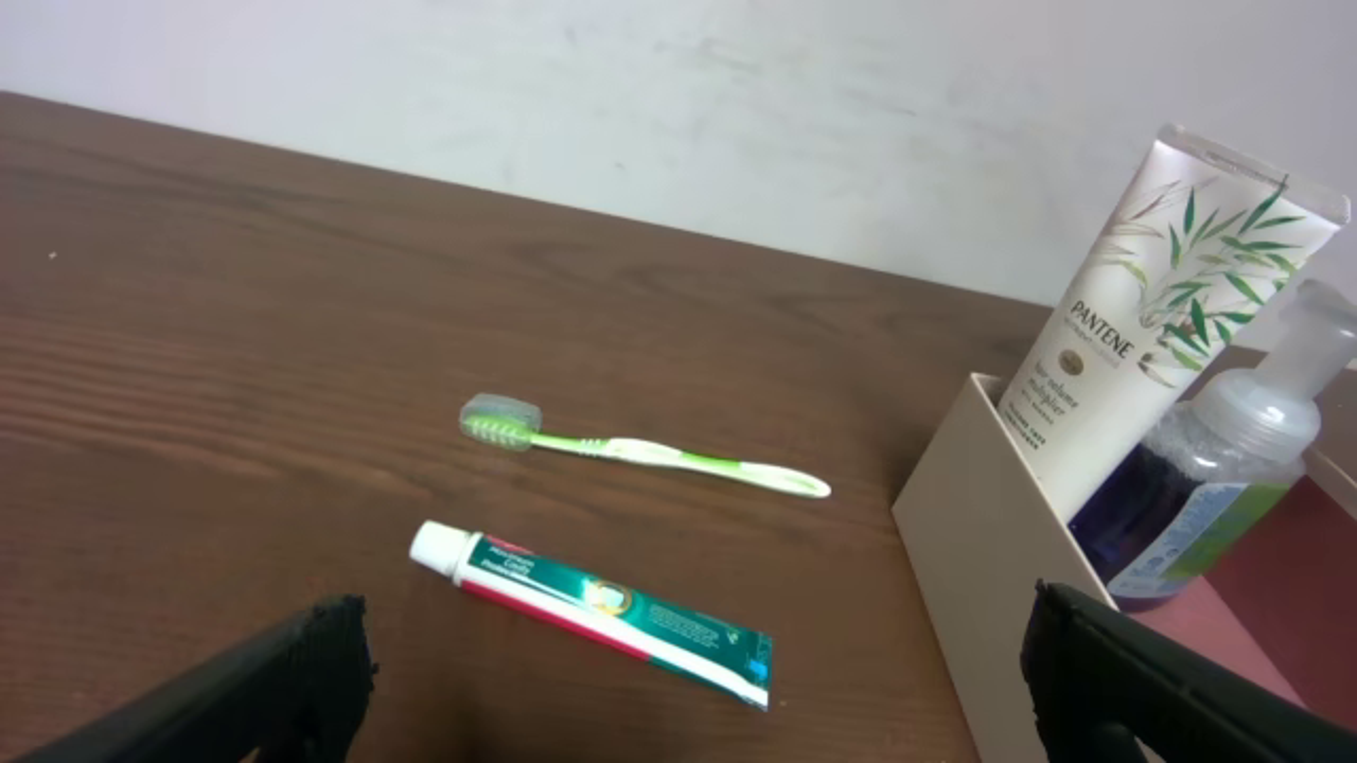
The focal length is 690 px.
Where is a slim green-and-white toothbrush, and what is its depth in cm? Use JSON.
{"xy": [637, 446], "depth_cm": 34.9}
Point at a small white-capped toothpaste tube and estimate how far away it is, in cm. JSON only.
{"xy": [594, 605], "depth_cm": 25.8}
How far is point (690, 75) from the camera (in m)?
0.524
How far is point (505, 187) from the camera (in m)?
0.571
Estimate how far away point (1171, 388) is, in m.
0.236
